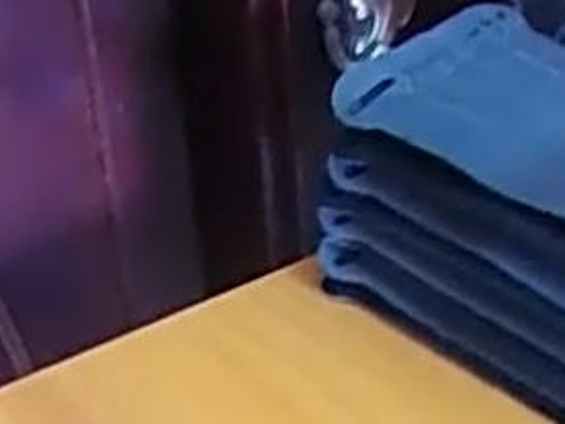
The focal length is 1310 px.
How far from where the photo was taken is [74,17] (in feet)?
1.80

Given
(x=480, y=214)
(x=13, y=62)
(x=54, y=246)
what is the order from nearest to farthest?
(x=480, y=214), (x=13, y=62), (x=54, y=246)

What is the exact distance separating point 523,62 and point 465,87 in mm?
25

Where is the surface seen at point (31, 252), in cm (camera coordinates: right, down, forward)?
(-11.1, 1.8, 59.3)

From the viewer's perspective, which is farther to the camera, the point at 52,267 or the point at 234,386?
the point at 52,267

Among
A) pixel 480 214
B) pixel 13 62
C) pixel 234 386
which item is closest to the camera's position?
pixel 480 214

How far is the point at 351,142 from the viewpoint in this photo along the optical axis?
17.69 inches

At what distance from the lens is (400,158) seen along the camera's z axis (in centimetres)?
43.2

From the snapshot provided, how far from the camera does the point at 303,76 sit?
58.9 centimetres

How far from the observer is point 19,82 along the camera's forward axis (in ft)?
1.79

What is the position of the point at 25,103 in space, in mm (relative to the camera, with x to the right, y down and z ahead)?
(-105, -44, 550)

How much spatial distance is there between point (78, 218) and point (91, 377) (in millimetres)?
155

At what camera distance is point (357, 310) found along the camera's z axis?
467 mm

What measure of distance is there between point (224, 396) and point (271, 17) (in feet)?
0.66

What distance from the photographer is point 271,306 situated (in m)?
0.48

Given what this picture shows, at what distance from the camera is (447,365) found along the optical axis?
435 millimetres

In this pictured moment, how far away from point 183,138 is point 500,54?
0.656ft

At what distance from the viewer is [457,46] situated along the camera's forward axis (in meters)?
0.46

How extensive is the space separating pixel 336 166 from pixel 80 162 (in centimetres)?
16.3

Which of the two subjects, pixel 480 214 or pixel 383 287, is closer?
pixel 480 214

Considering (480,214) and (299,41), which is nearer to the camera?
(480,214)

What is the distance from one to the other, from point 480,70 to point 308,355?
0.12 meters

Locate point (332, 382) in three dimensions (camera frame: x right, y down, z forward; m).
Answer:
(0.017, 0.057, 0.439)
